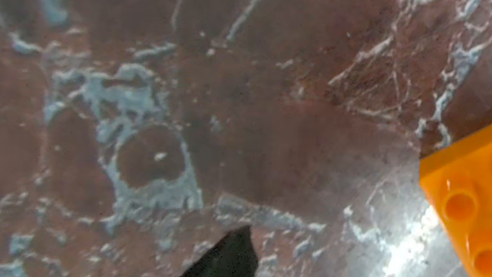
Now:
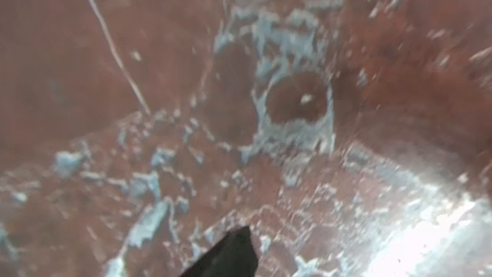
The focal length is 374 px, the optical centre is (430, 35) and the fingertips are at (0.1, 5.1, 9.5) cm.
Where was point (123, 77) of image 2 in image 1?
out of view
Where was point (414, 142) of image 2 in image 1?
[287, 183]
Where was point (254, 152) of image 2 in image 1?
[119, 221]
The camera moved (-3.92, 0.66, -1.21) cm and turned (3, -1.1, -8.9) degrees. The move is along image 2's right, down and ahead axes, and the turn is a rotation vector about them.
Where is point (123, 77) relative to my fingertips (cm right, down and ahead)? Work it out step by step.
Same point in image 1: out of view, so can't triangulate
Depth by eye: about 11.8 cm
Right of the camera = (x - centre x) * depth / focal length = (123 - 430) * 11.8 / 374 = -9.7 cm
Down from the camera = (y - centre y) * depth / focal length = (77 - 35) * 11.8 / 374 = 1.3 cm
From the fingertips = (right, down, depth) - fingertips = (-9.7, 1.3, 11.8) - (0.1, 5.1, 9.5) = (-9.8, -3.8, 2.3) cm
Between the fingers? no
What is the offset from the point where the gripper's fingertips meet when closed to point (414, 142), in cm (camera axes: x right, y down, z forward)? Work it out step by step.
Same point in image 1: (287, 183)
Lens distortion: small
Corrected for the turn = (287, 183) rotated by (-3, 1.1, 8.9) degrees = (269, 181)
Disparity in x = 269 - 414 = -145 px
Pixels from centre = 269 - 430 = -161 px
Depth = (focal length * move right - pixels from centre * move ahead) / disparity = (374 * (-3.92) - (-161) * (-1.21)) / (-145) = (-1466.08 - 194.81) / (-145) = -1660.89 / (-145) = 11.5 cm
Right of the camera: about -0.5 cm
Down from the camera: about 3.0 cm
From the fingertips = (right, down, depth) - fingertips = (-0.5, 3.0, 11.5) - (0.1, 5.1, 9.5) = (-0.6, -2.1, 2.0) cm
Between the fingers? no
